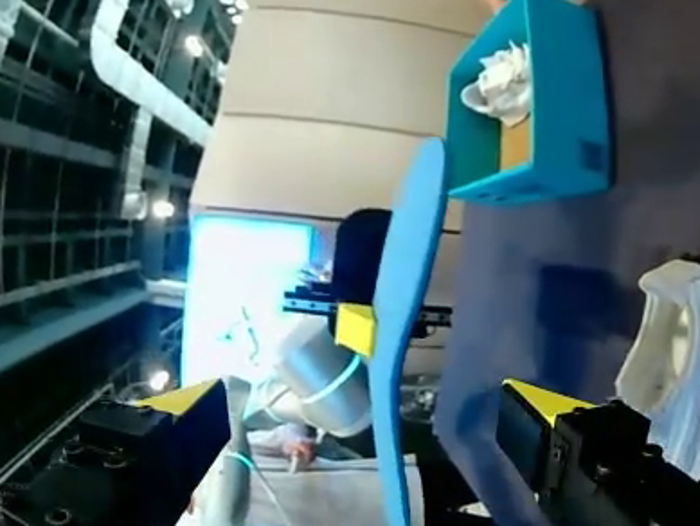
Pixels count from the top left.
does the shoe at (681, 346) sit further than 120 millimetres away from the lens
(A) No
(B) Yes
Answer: B
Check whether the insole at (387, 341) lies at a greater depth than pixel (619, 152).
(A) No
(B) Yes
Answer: A
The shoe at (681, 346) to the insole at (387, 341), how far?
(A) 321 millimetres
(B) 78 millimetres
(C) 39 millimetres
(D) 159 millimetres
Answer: A
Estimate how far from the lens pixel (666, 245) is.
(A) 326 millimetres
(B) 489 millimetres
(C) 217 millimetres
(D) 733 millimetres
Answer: A
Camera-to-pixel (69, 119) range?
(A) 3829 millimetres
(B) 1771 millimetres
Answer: A
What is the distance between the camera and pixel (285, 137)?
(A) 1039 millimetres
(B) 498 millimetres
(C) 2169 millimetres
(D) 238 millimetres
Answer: C
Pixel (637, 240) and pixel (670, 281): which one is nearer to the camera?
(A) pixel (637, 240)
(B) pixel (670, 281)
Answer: B
